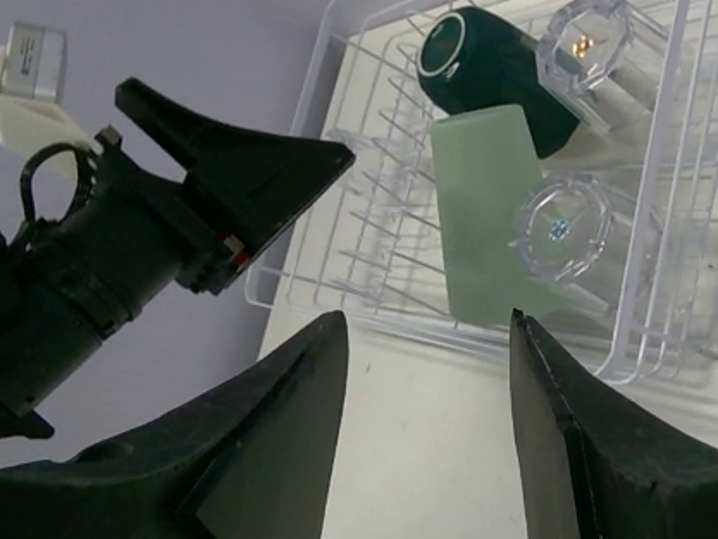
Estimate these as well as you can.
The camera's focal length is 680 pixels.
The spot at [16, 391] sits 30 cm from the camera.
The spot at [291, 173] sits 34 cm from the camera.
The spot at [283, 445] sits 10 cm from the camera.
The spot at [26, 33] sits 34 cm from the camera.
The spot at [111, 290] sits 31 cm from the camera.
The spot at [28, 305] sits 30 cm from the camera.
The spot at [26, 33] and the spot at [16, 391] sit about 17 cm from each other.
